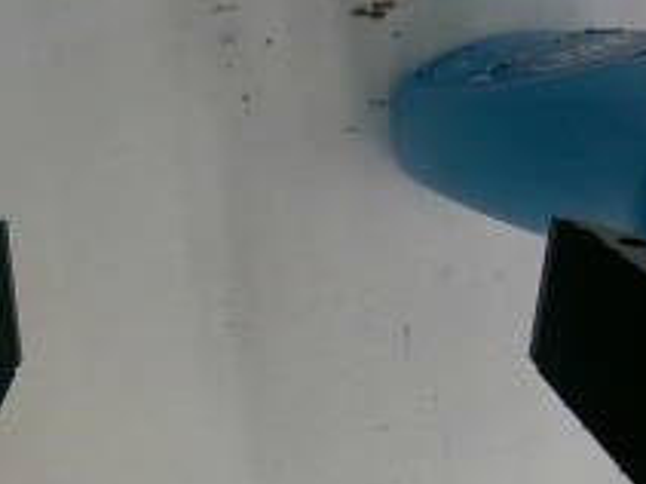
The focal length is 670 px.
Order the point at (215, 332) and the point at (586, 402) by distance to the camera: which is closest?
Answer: point at (586, 402)
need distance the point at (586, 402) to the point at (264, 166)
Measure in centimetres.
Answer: 17.3
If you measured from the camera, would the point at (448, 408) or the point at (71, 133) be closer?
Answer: point at (71, 133)
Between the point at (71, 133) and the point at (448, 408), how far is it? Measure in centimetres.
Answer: 19.3
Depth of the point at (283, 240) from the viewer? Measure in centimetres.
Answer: 26.3
